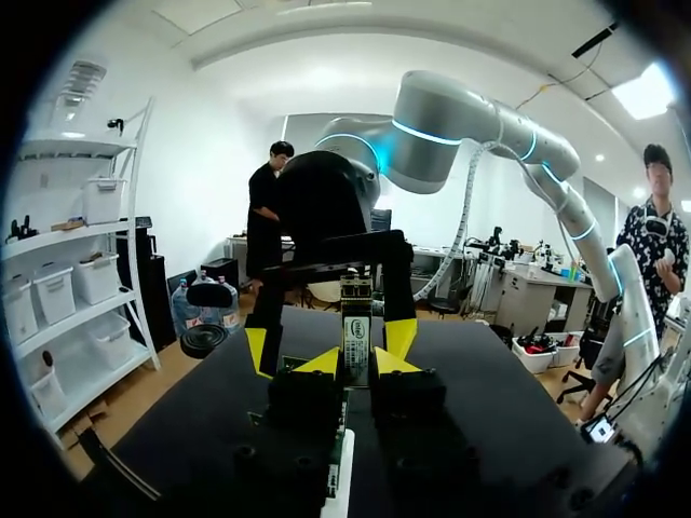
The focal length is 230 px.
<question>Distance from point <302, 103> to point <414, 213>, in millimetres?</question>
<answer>Approx. 2112 mm</answer>
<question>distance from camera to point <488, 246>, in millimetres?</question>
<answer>Approx. 2177 mm</answer>
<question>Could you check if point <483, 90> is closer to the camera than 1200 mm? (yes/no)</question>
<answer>No</answer>
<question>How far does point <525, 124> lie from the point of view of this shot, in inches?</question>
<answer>Approx. 9.1 in</answer>
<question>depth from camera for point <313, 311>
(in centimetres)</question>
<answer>Approx. 66.5 cm</answer>
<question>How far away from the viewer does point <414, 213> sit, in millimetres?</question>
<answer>Approx. 2815 mm</answer>
